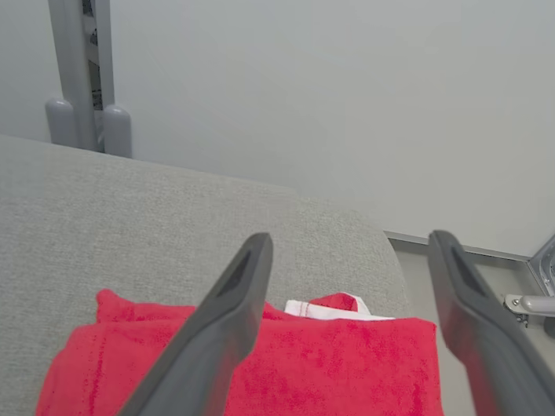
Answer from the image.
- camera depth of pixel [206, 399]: 7.2 cm
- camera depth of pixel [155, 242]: 31.9 cm
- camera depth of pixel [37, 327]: 25.8 cm
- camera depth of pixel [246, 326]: 8.8 cm
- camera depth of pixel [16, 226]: 30.3 cm
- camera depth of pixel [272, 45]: 58.8 cm
